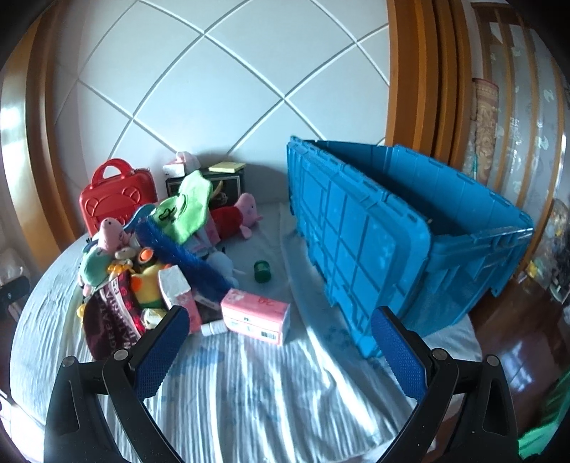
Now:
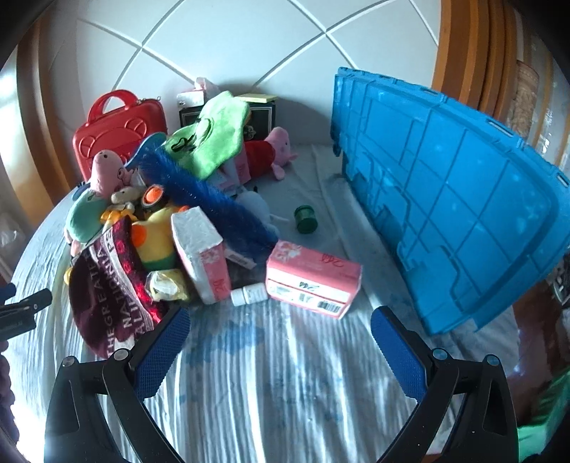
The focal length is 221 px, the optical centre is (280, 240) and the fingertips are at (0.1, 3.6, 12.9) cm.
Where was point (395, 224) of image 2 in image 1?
[322, 270]
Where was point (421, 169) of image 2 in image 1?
[328, 227]
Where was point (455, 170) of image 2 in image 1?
[343, 226]
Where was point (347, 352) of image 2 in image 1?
[286, 370]
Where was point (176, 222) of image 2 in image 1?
[161, 276]
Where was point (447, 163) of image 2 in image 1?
[339, 221]
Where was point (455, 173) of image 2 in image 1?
[344, 229]
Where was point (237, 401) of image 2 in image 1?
[202, 402]
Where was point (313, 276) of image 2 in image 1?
[252, 312]
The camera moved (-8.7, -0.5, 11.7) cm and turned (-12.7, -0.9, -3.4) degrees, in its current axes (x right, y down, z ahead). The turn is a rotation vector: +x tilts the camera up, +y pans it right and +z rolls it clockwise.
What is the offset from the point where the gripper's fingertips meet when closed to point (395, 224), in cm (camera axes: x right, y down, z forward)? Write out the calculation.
Same point in image 1: (322, 270)
Lens distortion: too large to triangulate
Depth by eye ~ 30.3 cm
Right of the camera ~ 17.6 cm
Down from the camera ~ -2.5 cm
Offset = (right, down, depth) - fingertips = (17.6, -2.5, 30.3) - (0.1, 3.6, 12.9) = (17.5, -6.1, 17.4) cm
Between the fingers? no
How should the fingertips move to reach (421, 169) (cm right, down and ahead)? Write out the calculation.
Same point in image 1: (328, 227)
Lens distortion: too large to triangulate
Depth by eye ~ 22.0 cm
Right of the camera ~ 17.4 cm
Down from the camera ~ -8.8 cm
Offset = (right, down, depth) - fingertips = (17.4, -8.8, 22.0) - (0.1, 3.6, 12.9) = (17.3, -12.4, 9.1) cm
Between the fingers? no
